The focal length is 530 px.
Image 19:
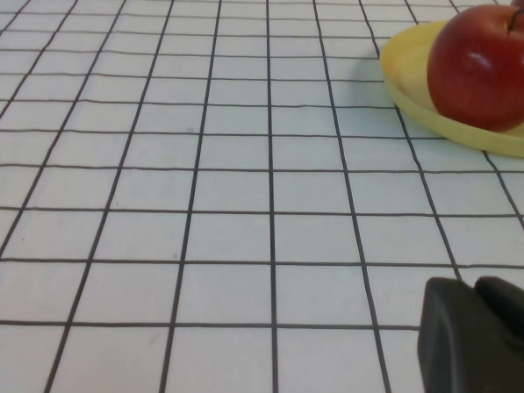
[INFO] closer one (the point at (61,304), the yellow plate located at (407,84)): the point at (61,304)
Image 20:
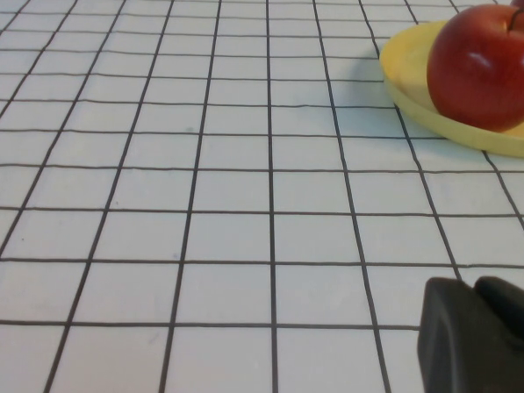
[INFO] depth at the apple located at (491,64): 330 millimetres
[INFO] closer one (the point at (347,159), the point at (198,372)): the point at (198,372)
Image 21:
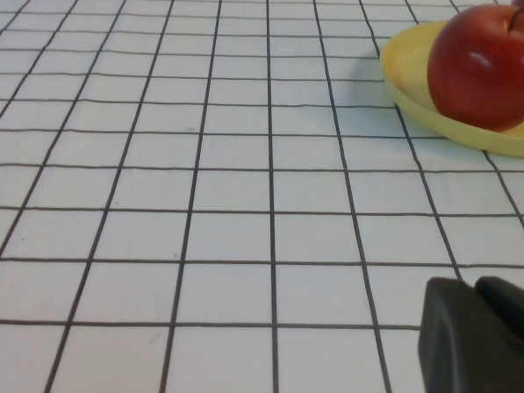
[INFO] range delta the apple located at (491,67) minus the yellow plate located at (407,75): -106 millimetres
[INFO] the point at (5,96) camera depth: 407 millimetres
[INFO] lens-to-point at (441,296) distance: 103 millimetres
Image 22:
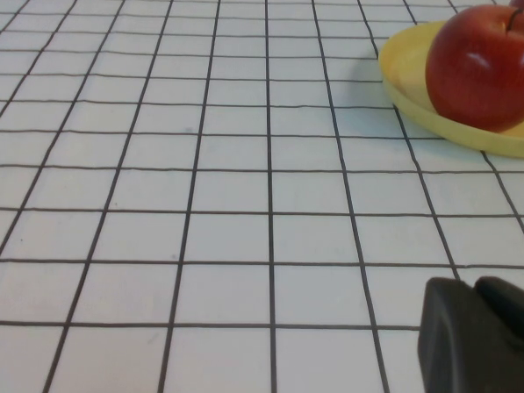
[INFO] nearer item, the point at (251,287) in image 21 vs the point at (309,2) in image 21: the point at (251,287) in image 21
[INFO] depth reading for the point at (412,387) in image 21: 231 millimetres
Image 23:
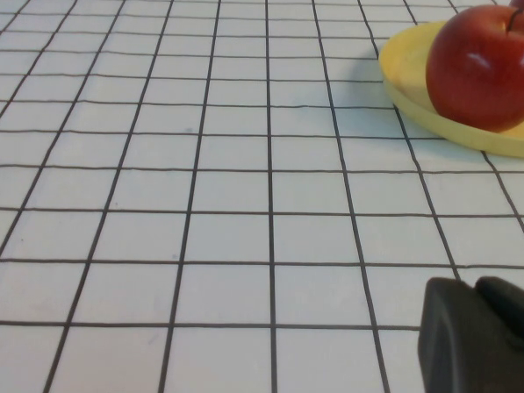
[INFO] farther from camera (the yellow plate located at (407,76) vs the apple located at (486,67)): the yellow plate
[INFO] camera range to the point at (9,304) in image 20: 261 millimetres
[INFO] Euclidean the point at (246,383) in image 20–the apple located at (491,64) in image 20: 240 millimetres
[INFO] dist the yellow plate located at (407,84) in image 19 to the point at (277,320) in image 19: 249 millimetres
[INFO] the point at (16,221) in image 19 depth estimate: 306 millimetres
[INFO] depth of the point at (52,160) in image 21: 348 millimetres
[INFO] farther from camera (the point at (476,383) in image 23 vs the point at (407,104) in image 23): the point at (407,104) in image 23
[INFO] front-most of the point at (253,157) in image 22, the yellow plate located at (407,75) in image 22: the point at (253,157) in image 22
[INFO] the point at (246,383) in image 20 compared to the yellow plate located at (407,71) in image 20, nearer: the point at (246,383) in image 20
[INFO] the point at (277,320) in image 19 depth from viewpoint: 257 millimetres
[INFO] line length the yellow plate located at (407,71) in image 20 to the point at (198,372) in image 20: 310 millimetres
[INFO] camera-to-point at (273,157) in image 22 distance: 357 millimetres
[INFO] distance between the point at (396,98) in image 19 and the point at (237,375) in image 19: 245 millimetres
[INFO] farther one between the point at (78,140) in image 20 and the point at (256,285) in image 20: the point at (78,140) in image 20
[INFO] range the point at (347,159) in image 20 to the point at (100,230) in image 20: 164 millimetres
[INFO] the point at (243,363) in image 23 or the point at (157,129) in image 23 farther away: the point at (157,129) in image 23
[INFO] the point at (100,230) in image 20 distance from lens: 301 millimetres
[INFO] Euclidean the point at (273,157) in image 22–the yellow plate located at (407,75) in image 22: 155 millimetres
